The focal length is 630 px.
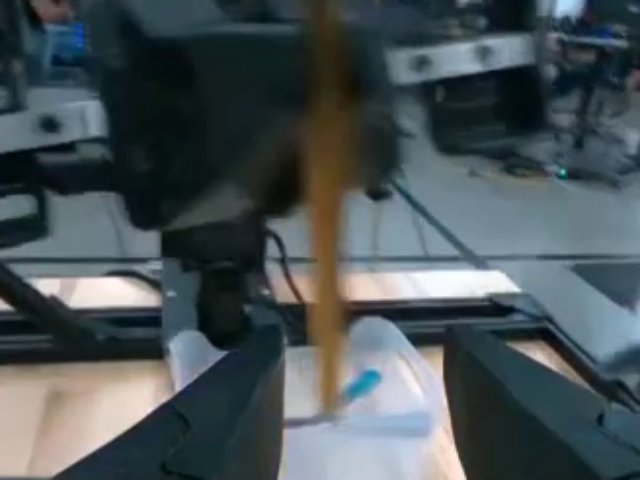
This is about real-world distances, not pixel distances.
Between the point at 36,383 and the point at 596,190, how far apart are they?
13.883 feet

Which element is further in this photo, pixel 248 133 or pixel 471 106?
pixel 471 106

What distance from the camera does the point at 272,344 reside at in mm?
95

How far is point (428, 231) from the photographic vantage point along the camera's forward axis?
128.54 inches

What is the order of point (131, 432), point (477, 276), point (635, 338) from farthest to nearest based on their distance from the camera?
point (635, 338)
point (477, 276)
point (131, 432)

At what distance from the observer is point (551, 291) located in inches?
106.91

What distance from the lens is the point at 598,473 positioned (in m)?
0.062

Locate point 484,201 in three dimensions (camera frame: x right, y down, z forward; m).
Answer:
(0.974, -0.225, 3.758)

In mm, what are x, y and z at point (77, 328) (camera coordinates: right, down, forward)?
(-227, 83, 590)

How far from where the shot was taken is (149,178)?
0.153 metres

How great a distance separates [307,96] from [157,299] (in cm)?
62.8

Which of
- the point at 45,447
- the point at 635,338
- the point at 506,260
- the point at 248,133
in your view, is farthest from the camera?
the point at 506,260

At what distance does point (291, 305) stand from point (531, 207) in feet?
10.918

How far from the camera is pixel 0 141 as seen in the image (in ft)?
0.511

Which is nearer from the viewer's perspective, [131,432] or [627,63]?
[131,432]

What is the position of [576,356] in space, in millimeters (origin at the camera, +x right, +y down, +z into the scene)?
(269, 121, 665)

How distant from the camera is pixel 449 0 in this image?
0.626 ft

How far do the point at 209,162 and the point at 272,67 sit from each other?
1.36 inches

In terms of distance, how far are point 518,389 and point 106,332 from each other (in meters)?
0.577

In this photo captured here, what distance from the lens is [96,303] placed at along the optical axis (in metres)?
0.687

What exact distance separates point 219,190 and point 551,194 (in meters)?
4.188

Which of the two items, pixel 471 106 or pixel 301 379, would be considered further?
pixel 301 379

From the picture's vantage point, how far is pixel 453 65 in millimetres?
183
